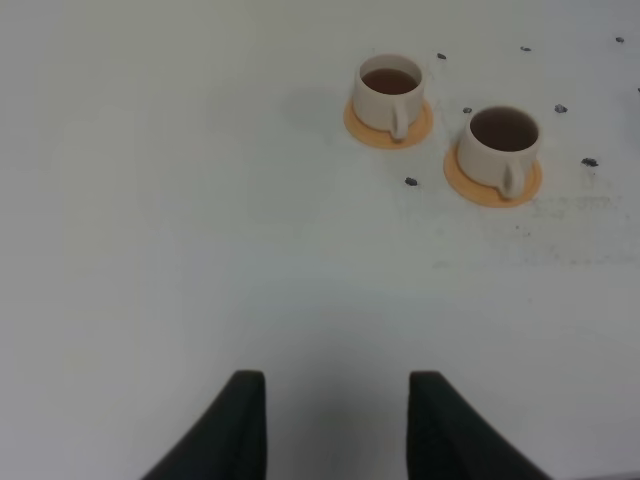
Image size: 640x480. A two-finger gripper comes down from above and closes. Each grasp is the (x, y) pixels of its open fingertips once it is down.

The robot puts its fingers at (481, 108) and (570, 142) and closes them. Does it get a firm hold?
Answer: No

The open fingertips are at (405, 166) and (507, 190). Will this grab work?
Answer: No

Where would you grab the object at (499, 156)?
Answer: [[447, 142], [547, 166]]

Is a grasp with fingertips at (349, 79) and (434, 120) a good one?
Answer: Yes

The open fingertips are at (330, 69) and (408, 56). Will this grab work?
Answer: No

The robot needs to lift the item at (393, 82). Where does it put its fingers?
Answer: [[341, 90], [435, 97]]

